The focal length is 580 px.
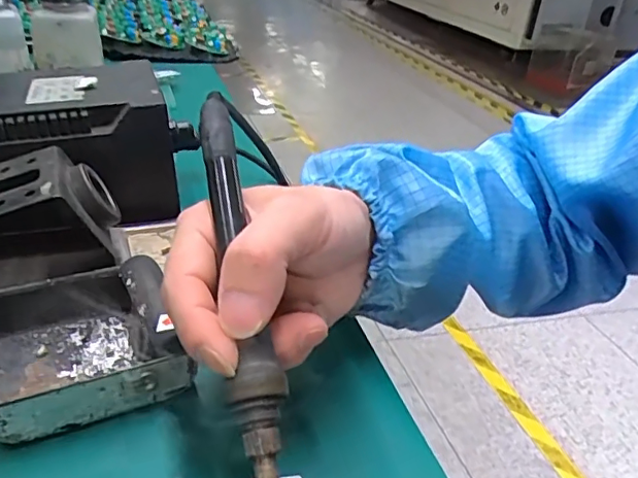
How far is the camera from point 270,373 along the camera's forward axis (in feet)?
0.645

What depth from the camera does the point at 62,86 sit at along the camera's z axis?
376 mm

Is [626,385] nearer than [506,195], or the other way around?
[506,195]

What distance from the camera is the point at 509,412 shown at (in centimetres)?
127.7

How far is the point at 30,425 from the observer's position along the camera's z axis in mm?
229

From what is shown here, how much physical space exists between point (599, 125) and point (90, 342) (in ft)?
1.004

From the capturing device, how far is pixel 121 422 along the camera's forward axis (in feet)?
0.817

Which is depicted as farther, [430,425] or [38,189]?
[430,425]

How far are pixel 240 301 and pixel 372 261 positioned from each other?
3.55 inches

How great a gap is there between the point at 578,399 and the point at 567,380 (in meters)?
0.058

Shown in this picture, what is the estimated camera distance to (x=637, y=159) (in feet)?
1.000

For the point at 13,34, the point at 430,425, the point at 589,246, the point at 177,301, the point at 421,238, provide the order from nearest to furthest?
the point at 177,301, the point at 421,238, the point at 589,246, the point at 13,34, the point at 430,425

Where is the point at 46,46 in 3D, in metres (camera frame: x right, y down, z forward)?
(-0.227, -0.160, 0.468)

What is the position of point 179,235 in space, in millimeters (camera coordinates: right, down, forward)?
(-57, -1, 231)

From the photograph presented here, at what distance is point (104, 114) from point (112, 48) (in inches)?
18.94

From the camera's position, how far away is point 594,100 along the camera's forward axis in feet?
1.131

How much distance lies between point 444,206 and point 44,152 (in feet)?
0.723

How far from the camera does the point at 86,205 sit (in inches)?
11.63

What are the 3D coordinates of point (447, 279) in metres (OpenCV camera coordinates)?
(0.066, 0.021, 0.301)

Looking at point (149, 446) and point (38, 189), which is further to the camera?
point (38, 189)

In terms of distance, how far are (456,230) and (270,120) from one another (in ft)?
8.374

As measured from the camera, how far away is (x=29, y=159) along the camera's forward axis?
314mm

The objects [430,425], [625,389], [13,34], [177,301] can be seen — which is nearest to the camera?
[177,301]
